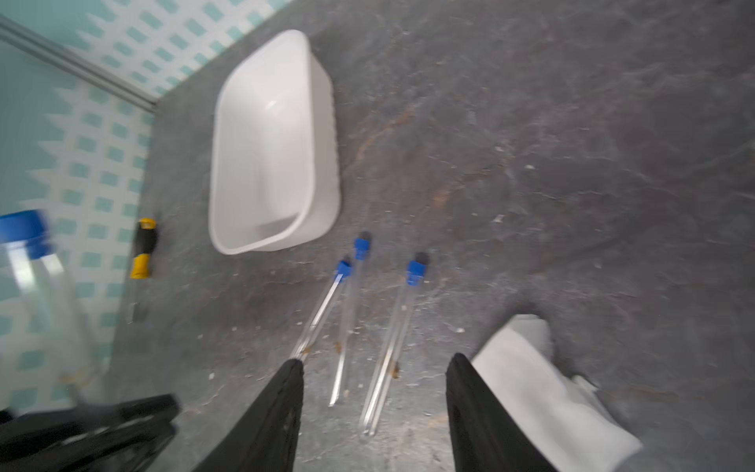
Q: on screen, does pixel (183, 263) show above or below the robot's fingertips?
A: Above.
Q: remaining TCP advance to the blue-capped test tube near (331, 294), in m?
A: 0.173 metres.
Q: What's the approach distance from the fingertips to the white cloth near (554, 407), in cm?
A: 5.3 centimetres.
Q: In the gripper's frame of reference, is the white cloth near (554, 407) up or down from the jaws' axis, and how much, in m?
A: Down 0.101 metres.
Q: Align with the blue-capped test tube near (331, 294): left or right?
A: Left.
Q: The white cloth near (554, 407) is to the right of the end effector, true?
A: Yes.
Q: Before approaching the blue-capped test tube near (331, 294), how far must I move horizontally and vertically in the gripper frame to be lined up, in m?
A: Left 0.047 metres; down 0.106 metres.
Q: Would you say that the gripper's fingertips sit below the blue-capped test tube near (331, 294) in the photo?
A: Yes.
